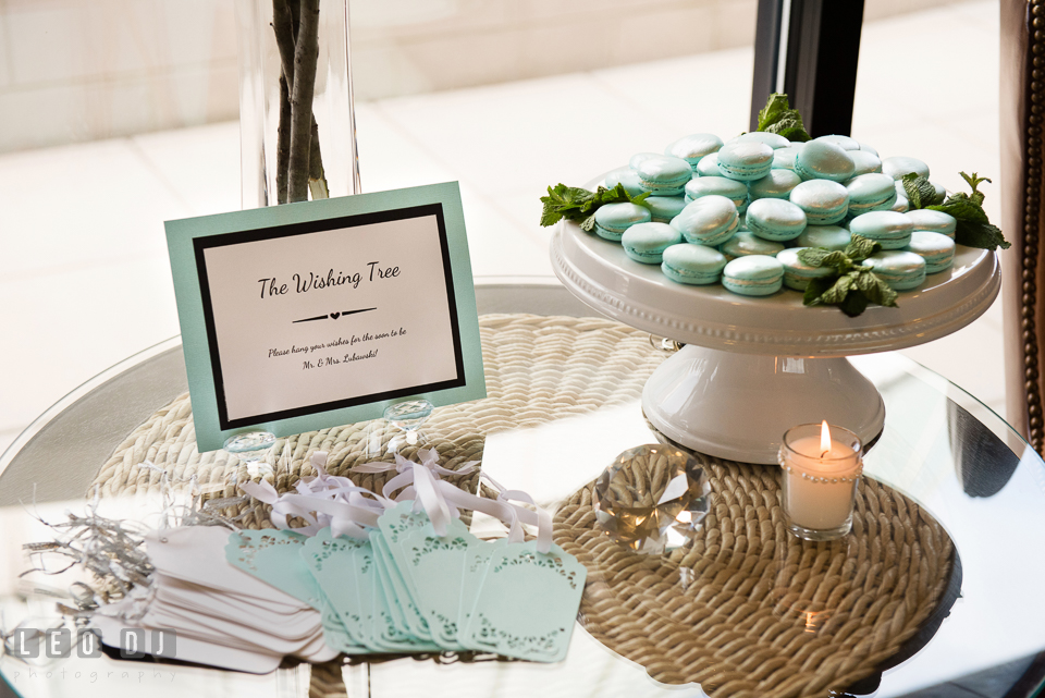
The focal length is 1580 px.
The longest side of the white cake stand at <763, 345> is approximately two hundred seventy-four millimetres.
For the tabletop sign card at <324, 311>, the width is one hundred ninety-nine millimetres.
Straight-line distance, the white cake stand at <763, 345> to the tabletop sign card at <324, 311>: three hundred one millimetres.
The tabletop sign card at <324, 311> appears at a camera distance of one thousand seventy-three millimetres.
